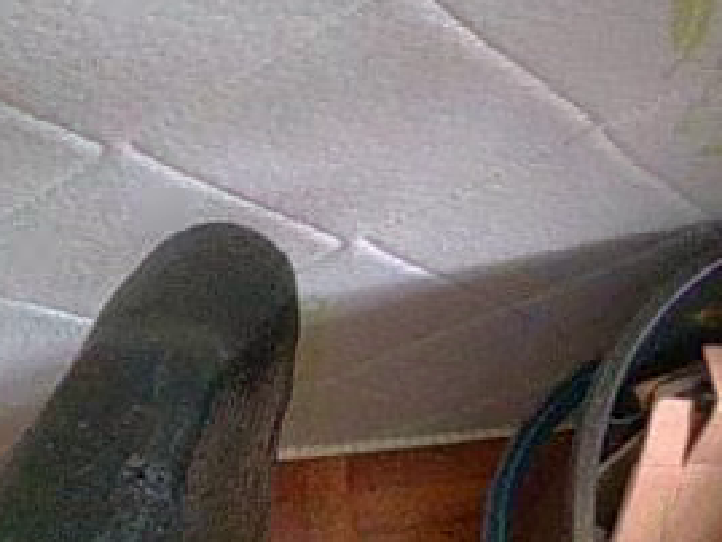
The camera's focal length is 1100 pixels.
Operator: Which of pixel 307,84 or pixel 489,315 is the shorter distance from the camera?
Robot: Pixel 307,84
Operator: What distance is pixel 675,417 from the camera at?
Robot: About 0.485 m
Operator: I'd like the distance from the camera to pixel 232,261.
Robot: About 0.094 m
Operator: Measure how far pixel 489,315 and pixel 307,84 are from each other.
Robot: About 0.216 m
